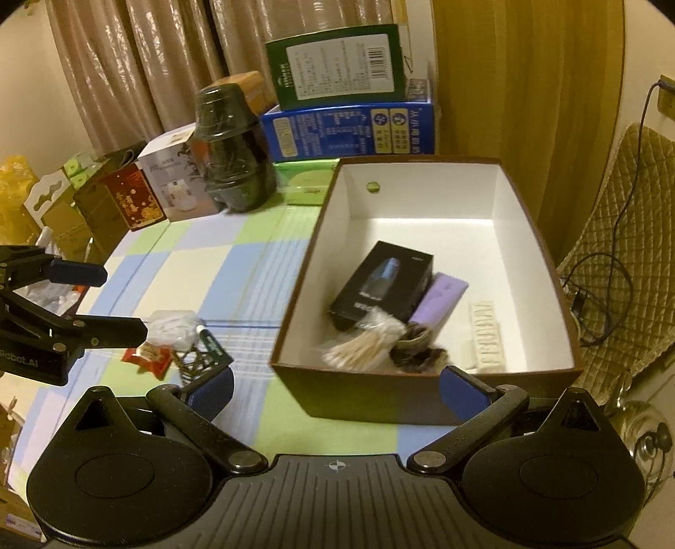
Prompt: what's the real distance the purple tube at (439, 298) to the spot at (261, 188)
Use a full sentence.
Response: The distance from the purple tube at (439, 298) to the spot at (261, 188) is 405 mm.

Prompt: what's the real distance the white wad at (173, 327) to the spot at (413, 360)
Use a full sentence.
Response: The distance from the white wad at (173, 327) to the spot at (413, 360) is 325 mm.

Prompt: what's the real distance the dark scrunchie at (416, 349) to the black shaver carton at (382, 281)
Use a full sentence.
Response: The distance from the dark scrunchie at (416, 349) to the black shaver carton at (382, 281) is 98 mm.

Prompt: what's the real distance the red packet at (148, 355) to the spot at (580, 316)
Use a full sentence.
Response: The distance from the red packet at (148, 355) to the spot at (580, 316) is 923 mm.

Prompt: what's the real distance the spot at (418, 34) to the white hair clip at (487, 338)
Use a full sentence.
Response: The distance from the spot at (418, 34) to the white hair clip at (487, 338) is 750 mm.

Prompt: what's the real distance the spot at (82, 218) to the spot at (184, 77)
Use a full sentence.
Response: The distance from the spot at (82, 218) to the spot at (184, 77) is 837 mm.

